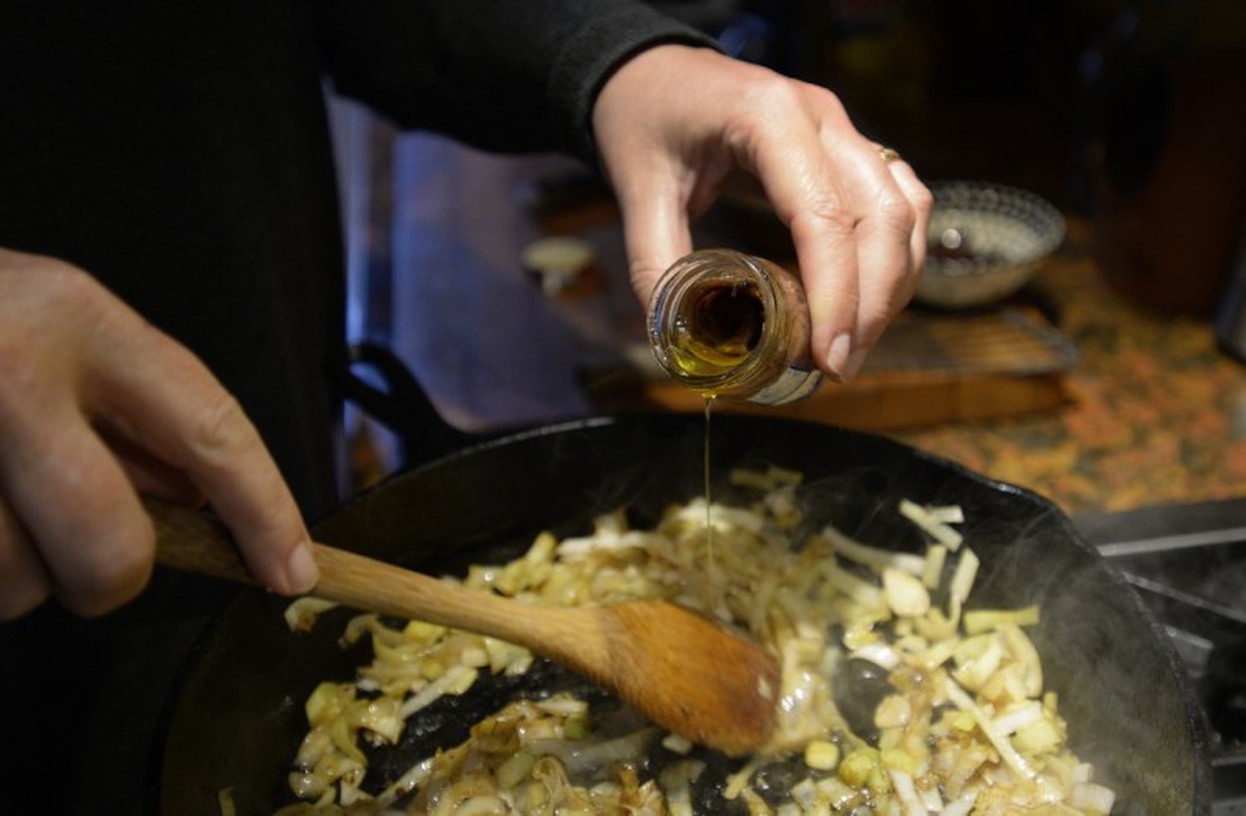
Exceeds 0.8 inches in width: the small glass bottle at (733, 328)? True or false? True.
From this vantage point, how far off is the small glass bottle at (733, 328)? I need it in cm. 46.3 centimetres.
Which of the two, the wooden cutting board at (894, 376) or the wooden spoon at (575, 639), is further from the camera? The wooden cutting board.
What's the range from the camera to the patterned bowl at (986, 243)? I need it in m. 0.768 metres.
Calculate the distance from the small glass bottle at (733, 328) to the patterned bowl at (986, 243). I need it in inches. 13.9 inches.
